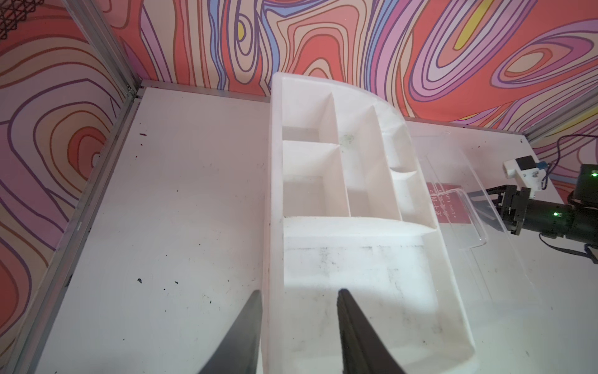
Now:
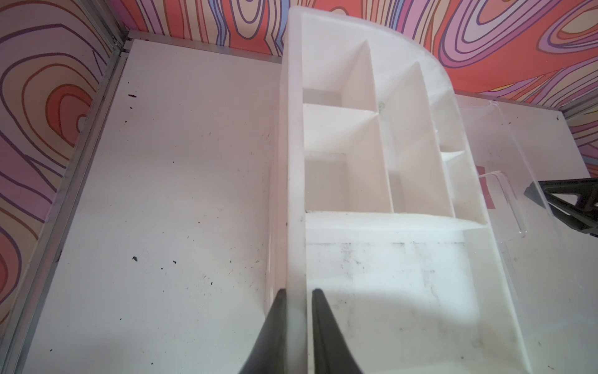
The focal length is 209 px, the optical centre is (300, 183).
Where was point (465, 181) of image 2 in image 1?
[419, 194]
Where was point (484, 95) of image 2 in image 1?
[454, 123]
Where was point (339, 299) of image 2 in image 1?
[317, 293]
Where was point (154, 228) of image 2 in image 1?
[158, 251]
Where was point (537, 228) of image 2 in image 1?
[513, 241]
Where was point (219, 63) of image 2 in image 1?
[219, 104]
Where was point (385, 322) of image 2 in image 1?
hidden
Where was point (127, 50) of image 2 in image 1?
[140, 97]
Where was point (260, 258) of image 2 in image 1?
[256, 276]
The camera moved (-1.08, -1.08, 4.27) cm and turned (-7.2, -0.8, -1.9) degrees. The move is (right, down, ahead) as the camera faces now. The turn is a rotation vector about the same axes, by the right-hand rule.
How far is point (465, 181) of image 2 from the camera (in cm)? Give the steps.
Match in image 1: (419, 194)
Lens distortion: small
With the camera's turn undone = (419, 194) rotated by (7.2, 0.8, 1.9) degrees = (423, 172)
Disparity in x = 423 - 465 = -42 px
Pixels from centre = 423 - 300 = 123 px
Depth = (focal length × move right - pixels from centre × move ahead) / disparity = (209 × (-1.08) - 123 × 4.27) / (-42) = (-225.72 - 525.21) / (-42) = -750.93 / (-42) = 17.9 cm
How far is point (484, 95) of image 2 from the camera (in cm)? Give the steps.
Match in image 1: (454, 123)
Lens distortion: small
With the camera's turn undone = (454, 123) rotated by (7.2, 0.8, 1.9) degrees = (468, 98)
Disparity in x = 468 - 484 = -16 px
Pixels from centre = 468 - 300 = 168 px
Depth = (focal length × move right - pixels from centre × move ahead) / disparity = (209 × (-1.08) - 168 × 4.27) / (-16) = (-225.72 - 717.36) / (-16) = -943.08 / (-16) = 58.9 cm
